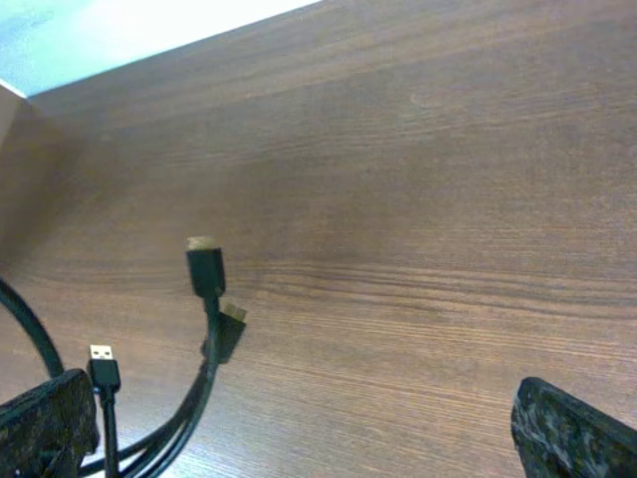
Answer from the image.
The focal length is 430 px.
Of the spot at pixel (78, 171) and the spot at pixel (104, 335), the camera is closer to the spot at pixel (104, 335).
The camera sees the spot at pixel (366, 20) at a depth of 539 millimetres.
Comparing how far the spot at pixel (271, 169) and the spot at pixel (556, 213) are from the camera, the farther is the spot at pixel (271, 169).
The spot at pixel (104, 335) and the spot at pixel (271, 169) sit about 299 millimetres from each other.
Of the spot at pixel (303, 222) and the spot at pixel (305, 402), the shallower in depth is the spot at pixel (305, 402).
